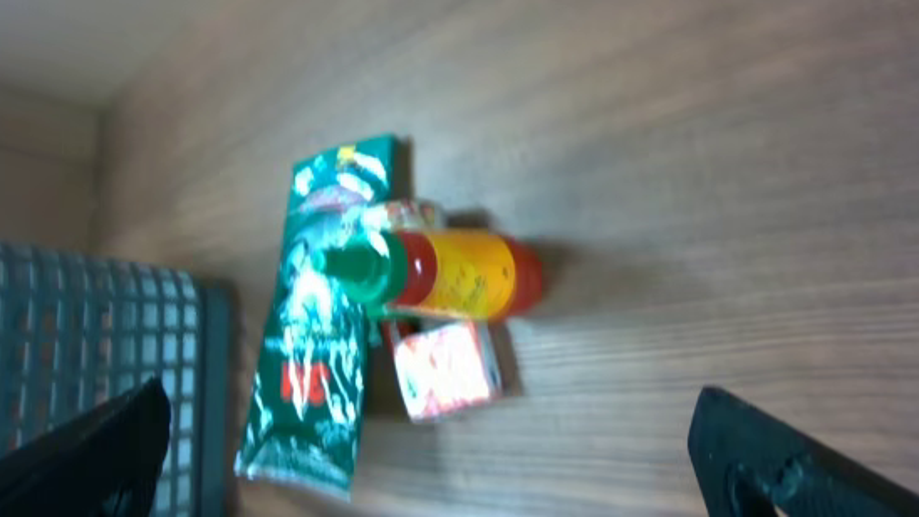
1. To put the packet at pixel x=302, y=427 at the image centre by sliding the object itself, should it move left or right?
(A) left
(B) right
B
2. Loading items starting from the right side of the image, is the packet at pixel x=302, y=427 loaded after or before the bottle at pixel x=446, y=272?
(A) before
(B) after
B
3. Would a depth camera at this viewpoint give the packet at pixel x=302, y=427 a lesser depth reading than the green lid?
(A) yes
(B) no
B
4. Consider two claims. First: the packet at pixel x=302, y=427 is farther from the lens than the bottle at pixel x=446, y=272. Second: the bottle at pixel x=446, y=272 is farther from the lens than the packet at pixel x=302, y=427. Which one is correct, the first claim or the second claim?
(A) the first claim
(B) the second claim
A
